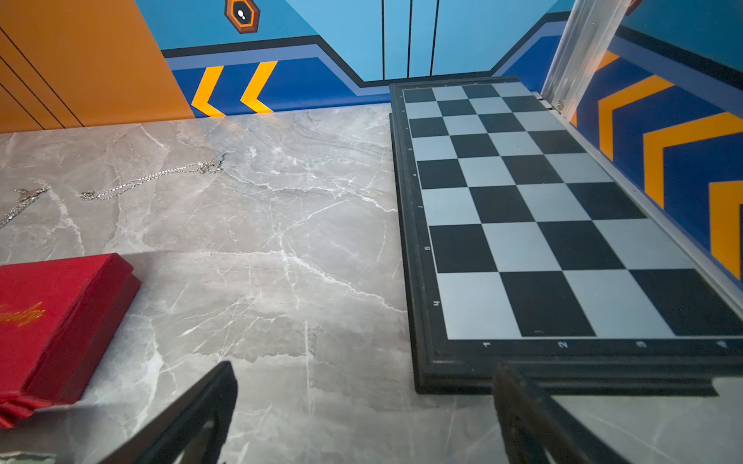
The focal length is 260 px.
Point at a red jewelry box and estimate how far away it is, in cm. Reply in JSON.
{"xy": [65, 300], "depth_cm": 15.9}
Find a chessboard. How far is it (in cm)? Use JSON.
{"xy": [550, 282], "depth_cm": 14.5}
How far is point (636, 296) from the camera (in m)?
0.136
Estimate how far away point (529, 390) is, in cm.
7.7
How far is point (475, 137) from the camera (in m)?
0.242
